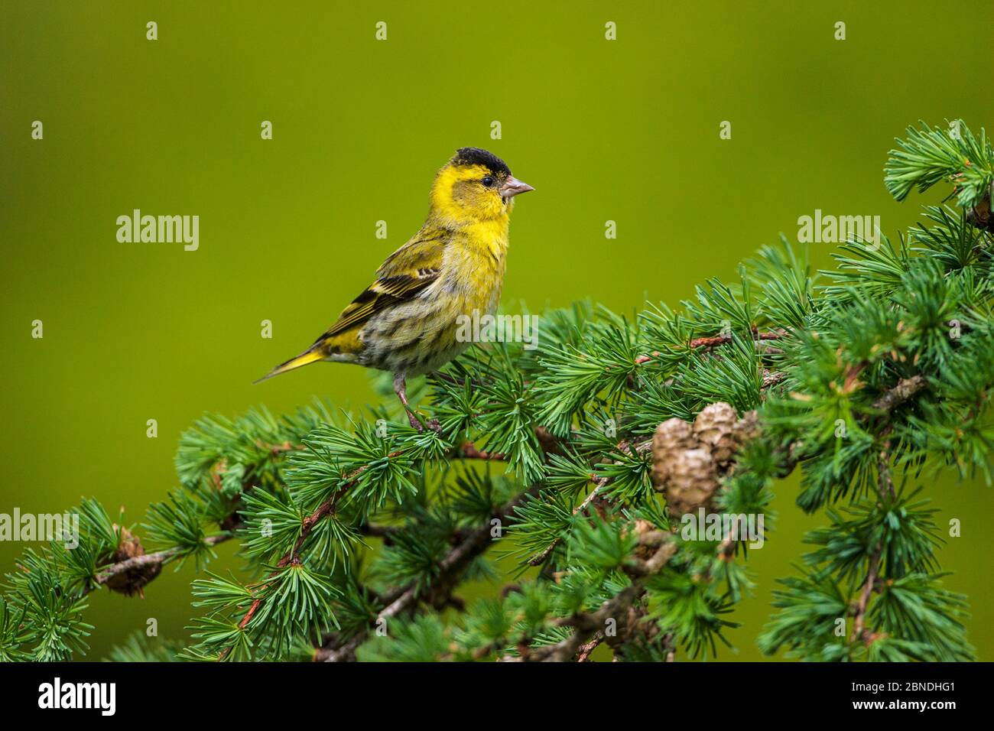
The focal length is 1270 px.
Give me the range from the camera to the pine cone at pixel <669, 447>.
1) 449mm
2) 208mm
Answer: 1
